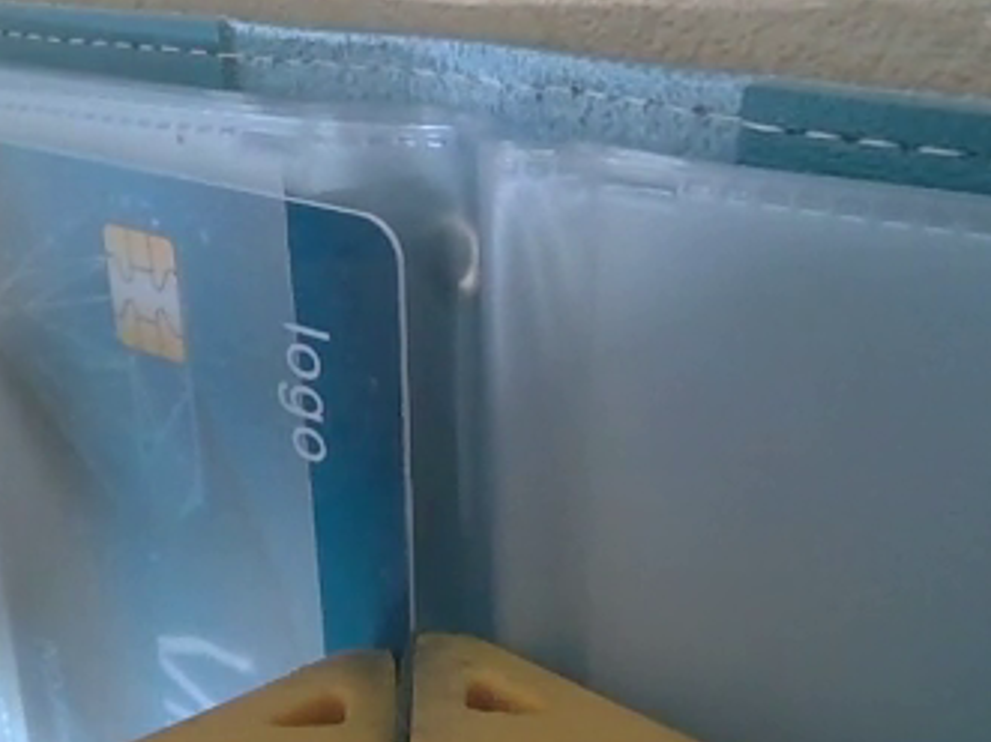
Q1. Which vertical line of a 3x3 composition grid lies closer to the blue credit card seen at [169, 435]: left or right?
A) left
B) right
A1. A

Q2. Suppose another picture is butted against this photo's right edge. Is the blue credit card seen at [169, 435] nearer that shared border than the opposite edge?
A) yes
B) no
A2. B

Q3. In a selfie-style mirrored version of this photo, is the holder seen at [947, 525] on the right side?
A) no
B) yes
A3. A

